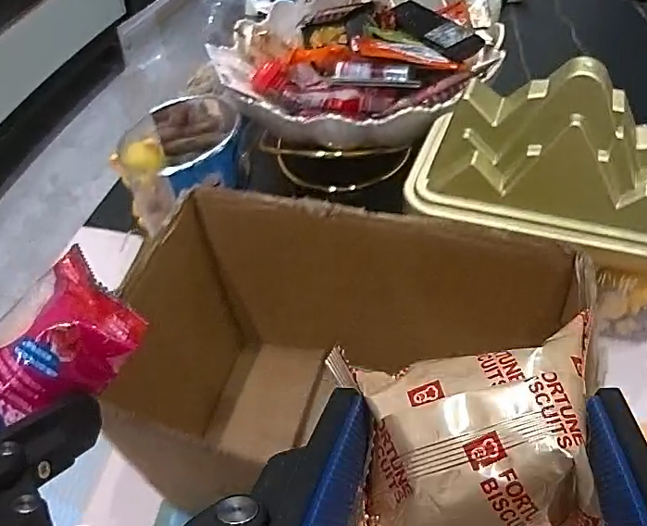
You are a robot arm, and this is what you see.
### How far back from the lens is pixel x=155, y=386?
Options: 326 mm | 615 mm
326 mm

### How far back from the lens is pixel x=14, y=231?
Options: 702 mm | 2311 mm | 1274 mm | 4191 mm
1274 mm

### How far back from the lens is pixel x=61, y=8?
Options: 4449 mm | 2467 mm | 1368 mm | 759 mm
1368 mm

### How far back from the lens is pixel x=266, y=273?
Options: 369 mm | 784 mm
369 mm

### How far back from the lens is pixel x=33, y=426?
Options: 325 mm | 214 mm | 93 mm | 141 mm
141 mm

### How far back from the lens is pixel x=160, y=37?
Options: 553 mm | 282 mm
553 mm

